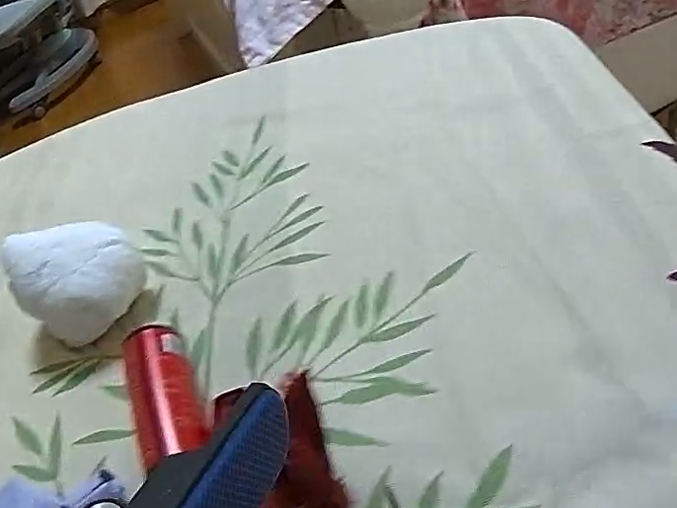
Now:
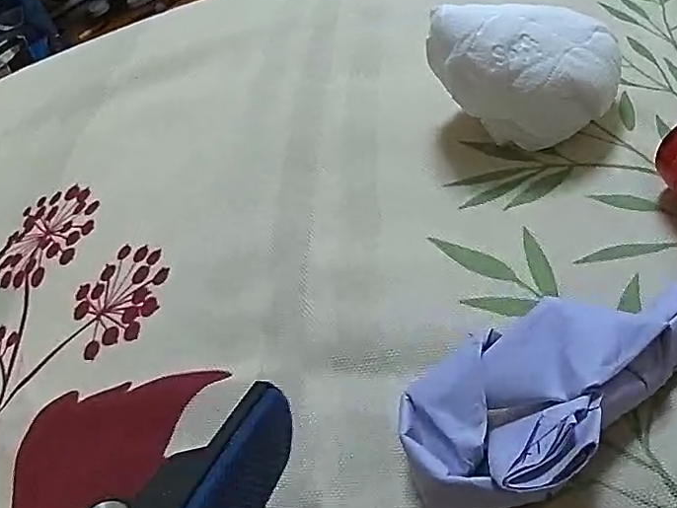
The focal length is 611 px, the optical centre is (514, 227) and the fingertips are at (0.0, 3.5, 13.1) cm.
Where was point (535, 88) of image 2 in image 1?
[54, 304]
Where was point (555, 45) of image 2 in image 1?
[67, 268]
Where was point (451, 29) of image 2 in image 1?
[9, 258]
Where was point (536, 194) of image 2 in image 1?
[74, 383]
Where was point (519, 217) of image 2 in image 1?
[58, 402]
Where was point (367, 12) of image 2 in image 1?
[43, 202]
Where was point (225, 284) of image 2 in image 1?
out of view
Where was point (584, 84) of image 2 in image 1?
[86, 298]
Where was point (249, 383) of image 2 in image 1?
out of view
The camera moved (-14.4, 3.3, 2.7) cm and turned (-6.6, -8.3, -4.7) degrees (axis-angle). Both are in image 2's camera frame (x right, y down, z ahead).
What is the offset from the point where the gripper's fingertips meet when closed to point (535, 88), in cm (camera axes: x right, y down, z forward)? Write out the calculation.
Match in image 1: (54, 304)
Lens distortion: too large to triangulate
Depth ≈ 16.6 cm
Right of the camera = (x - centre x) * depth / focal length = (535 - 514) * 16.6 / 611 = 0.6 cm
Down from the camera = (y - centre y) * depth / focal length = (88 - 227) * 16.6 / 611 = -3.8 cm
Offset = (right, down, depth) - fingertips = (0.6, -3.8, 16.6) - (0.0, 3.5, 13.1) = (0.6, -7.3, 3.5) cm
Between the fingers? no
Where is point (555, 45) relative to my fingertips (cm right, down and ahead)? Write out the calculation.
Match in image 1: (67, 268)
Lens distortion: too large to triangulate
Depth ≈ 16.8 cm
Right of the camera ≈ 1.1 cm
Down from the camera ≈ -5.2 cm
Offset = (right, down, depth) - fingertips = (1.1, -5.2, 16.8) - (0.0, 3.5, 13.1) = (1.1, -8.7, 3.7) cm
Between the fingers? no
